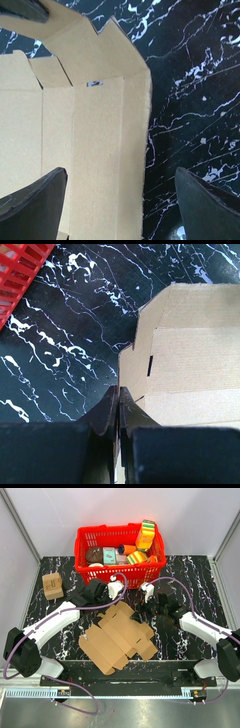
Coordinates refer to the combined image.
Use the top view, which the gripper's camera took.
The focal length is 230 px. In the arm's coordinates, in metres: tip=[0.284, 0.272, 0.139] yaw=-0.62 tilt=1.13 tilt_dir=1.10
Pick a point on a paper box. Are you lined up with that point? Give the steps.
Paper box: pixel (51, 136)
Spot straight below the gripper: (135, 179)
Gap right in the image ≈ -0.119 m
Gap up in the image ≈ 0.060 m
Image right, in the arm's axes = (cos(yaw), sin(yaw)) = (cos(-0.62), sin(-0.62)) = (0.814, -0.581)
Image up, in the arm's axes = (-sin(yaw), cos(yaw)) = (0.581, 0.814)
Move = gap right * image right + gap up * image up = -0.119 * (0.814, -0.581) + 0.060 * (0.581, 0.814) = (-0.062, 0.118) m
Target = tip + move = (0.284, 0.272) + (-0.062, 0.118) = (0.222, 0.390) m
Distance to move = sqrt((-0.062)^2 + 0.118^2) = 0.133 m
Lined up (within 0.02 m)? 0.133 >= 0.02, so no
